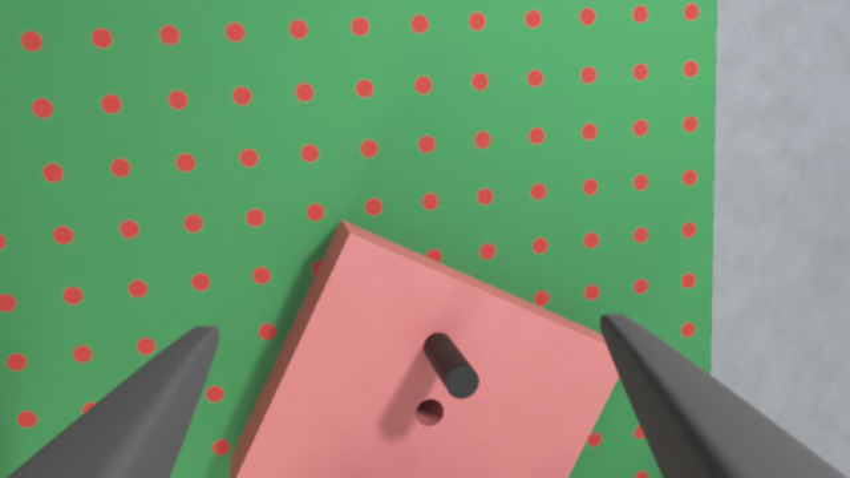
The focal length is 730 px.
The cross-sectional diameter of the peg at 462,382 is 1.9 centimetres.
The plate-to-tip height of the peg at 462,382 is 6.2 centimetres.
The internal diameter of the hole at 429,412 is 1.9 centimetres.
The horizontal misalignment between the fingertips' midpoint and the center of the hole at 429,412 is 16.0 centimetres.
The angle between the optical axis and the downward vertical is 16 degrees.
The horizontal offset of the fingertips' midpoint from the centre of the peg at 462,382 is 12.3 centimetres.
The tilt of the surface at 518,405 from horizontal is 0 degrees.
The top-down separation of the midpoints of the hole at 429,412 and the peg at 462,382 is 4.5 centimetres.
